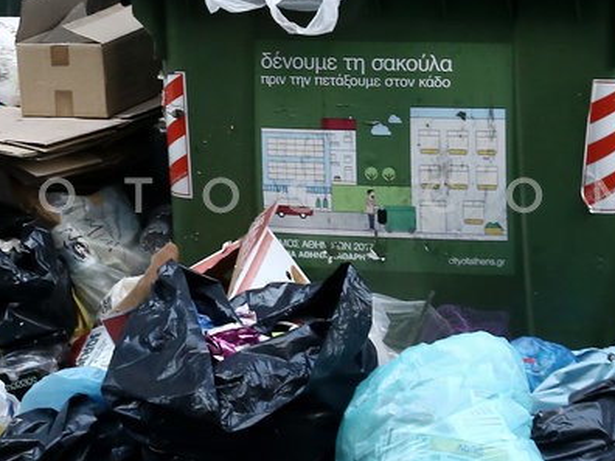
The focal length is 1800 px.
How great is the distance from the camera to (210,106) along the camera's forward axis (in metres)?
4.59

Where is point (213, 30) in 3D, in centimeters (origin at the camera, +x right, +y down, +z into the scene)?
(-24, -51, 454)

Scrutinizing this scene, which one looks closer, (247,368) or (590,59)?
(247,368)

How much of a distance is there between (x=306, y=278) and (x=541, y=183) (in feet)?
2.03

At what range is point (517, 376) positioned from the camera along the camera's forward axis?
148 inches

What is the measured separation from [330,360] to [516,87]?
115 cm

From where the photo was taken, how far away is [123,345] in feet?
12.0

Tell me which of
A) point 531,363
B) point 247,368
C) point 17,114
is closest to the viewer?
point 247,368

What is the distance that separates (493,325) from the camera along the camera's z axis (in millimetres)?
4487

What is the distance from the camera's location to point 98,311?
15.7ft

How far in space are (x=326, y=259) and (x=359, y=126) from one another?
1.16 ft

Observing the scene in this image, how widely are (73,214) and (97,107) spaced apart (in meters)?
0.31

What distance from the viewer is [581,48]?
4.34 metres

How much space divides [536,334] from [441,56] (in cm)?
73

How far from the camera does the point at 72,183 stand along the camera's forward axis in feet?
16.1

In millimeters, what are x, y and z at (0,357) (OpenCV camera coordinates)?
(-770, 321, 4502)

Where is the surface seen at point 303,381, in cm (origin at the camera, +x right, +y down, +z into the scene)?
(-1, 29, 348)

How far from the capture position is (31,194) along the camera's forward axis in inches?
192

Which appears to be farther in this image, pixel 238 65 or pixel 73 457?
pixel 238 65

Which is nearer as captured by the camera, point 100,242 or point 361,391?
point 361,391

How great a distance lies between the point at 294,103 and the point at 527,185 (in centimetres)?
61

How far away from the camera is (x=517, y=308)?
4.51 metres

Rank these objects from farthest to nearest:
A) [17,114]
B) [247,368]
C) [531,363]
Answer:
[17,114]
[531,363]
[247,368]
